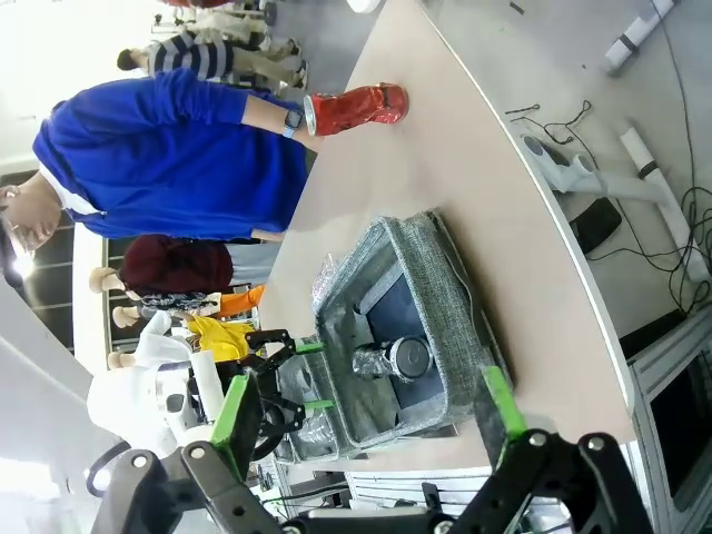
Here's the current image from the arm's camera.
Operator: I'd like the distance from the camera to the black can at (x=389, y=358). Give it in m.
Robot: Roughly 0.494 m.
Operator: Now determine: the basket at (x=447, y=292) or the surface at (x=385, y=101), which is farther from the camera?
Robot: The surface at (x=385, y=101) is farther.
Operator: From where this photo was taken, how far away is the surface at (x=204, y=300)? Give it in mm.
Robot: Maybe 2332 mm.
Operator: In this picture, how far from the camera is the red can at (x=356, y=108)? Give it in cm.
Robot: It's roughly 45.6 cm from the lens.
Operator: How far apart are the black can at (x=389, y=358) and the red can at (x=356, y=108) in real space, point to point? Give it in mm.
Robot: Roughly 310 mm.
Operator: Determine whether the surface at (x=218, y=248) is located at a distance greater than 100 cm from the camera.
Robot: Yes
